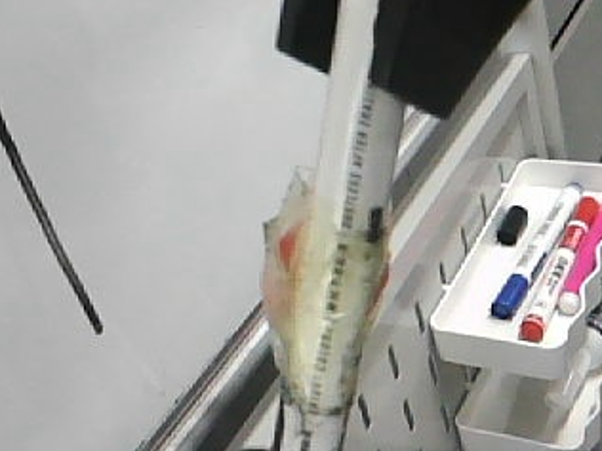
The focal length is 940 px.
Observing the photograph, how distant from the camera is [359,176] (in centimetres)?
16.9

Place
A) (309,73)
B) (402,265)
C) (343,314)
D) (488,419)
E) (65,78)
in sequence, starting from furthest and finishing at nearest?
1. (488,419)
2. (402,265)
3. (309,73)
4. (65,78)
5. (343,314)

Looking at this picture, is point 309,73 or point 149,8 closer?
point 149,8

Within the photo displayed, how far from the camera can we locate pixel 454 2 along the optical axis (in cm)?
15.9

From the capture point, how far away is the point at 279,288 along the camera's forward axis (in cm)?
18.4

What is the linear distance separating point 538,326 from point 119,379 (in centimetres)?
29.6

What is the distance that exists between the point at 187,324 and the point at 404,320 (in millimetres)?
203

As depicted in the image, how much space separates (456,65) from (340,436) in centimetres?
7.8

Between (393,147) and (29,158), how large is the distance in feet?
0.516

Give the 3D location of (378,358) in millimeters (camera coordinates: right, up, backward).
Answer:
(42, -72, -506)

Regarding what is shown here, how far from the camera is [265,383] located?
1.341 feet

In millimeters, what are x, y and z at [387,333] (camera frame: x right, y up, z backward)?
(48, -60, -516)

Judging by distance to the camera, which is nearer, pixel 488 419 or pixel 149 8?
pixel 149 8

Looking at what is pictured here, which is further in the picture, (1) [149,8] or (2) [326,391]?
(1) [149,8]

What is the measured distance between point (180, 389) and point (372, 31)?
0.728 ft

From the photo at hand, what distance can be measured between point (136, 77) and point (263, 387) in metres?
0.148

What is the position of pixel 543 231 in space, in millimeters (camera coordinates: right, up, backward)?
(165, -4, -627)

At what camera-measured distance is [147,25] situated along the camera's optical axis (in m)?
0.335

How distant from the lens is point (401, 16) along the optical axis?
158mm

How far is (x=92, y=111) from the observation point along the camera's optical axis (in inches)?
12.37

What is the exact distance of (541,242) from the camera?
61.8 cm

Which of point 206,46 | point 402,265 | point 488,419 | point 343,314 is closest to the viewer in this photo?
point 343,314

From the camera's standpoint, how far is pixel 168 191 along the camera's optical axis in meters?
0.346
